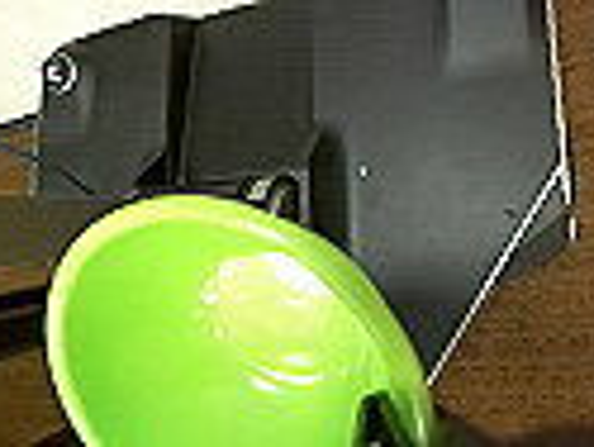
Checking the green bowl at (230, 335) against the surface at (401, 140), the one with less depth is the green bowl at (230, 335).
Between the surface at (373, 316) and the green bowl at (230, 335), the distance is 7.8 centimetres.
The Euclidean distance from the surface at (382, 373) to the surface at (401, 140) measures 31.5 centimetres.
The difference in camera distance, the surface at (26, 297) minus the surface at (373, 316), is 14.1 centimetres.
